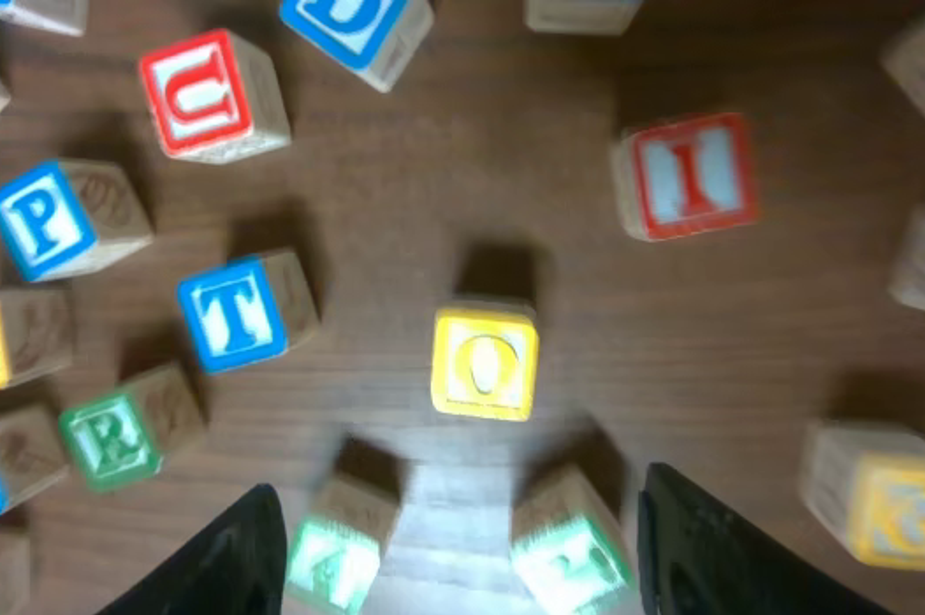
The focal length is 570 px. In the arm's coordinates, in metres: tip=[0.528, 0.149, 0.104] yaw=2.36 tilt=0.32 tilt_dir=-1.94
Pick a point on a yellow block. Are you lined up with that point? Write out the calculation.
Yellow block: pixel (484, 350)
Spot straight below the gripper: (482, 395)
Offset right in the image ≈ 0.000 m
Offset up in the image ≈ 0.014 m
Image right, in the arm's axes = (cos(yaw), sin(yaw)) = (cos(2.36), sin(2.36)) = (-0.710, 0.704)
Image up, in the arm's axes = (-sin(yaw), cos(yaw)) = (-0.704, -0.710)
Move = offset right × image right + offset up × image up = 0.000 × (-0.710, 0.704) + 0.014 × (-0.704, -0.710) = (-0.010, -0.010) m
Goal = tip + move = (0.528, 0.149) + (-0.010, -0.010) = (0.518, 0.139) m
Length of the move = √((-0.010)² + (-0.010)²) = 0.014 m
Lined up (within 0.02 m)? 0.014 < 0.02, so yes
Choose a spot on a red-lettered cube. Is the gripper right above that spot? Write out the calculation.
Red-lettered cube: pixel (211, 85)
Spot straight below the gripper: (482, 395)
Offset right in the image ≈ -0.080 m
Offset up in the image ≈ 0.092 m
Image right, in the arm's axes = (cos(yaw), sin(yaw)) = (cos(2.36), sin(2.36)) = (-0.710, 0.704)
Image up, in the arm's axes = (-sin(yaw), cos(yaw)) = (-0.704, -0.710)
Move = offset right × image right + offset up × image up = -0.080 × (-0.710, 0.704) + 0.092 × (-0.704, -0.710) = (-0.008, -0.122) m
Goal = tip + move = (0.528, 0.149) + (-0.008, -0.122) = (0.520, 0.027) m
Length of the move = √((-0.008)² + (-0.122)²) = 0.122 m
Lined up (within 0.02 m)? 0.122 ≥ 0.02, so no
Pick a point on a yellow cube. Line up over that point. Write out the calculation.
Yellow cube: pixel (895, 494)
Spot straight below the gripper: (482, 395)
Offset right in the image ≈ 0.118 m
Offset up in the image ≈ -0.025 m
Image right, in the arm's axes = (cos(yaw), sin(yaw)) = (cos(2.36), sin(2.36)) = (-0.710, 0.704)
Image up, in the arm's axes = (-sin(yaw), cos(yaw)) = (-0.704, -0.710)
Move = offset right × image right + offset up × image up = 0.118 × (-0.710, 0.704) + (-0.025) × (-0.704, -0.710) = (-0.066, 0.101) m
Goal = tip + move = (0.528, 0.149) + (-0.066, 0.101) = (0.462, 0.250) m
Length of the move = √((-0.066)² + 0.101²) = 0.121 m
Lined up to begin with (within 0.02 m)? 0.121 ≥ 0.02, so no
